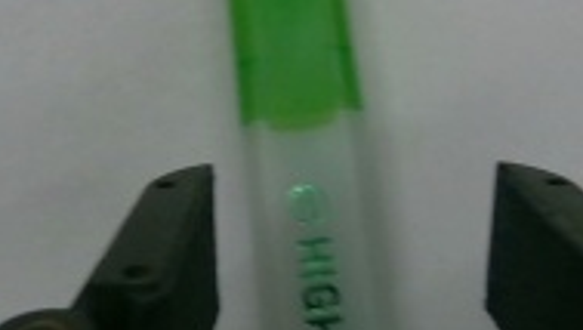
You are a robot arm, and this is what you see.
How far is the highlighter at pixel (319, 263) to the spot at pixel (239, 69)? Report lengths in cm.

4.3 centimetres

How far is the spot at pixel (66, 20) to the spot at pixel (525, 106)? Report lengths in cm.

10.4 centimetres

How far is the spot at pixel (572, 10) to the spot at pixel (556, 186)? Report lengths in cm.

7.1 centimetres

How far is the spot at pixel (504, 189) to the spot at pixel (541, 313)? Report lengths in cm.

1.8 centimetres

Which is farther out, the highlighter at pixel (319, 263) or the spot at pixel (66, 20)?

the spot at pixel (66, 20)

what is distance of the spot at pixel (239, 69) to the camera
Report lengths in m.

0.140 metres

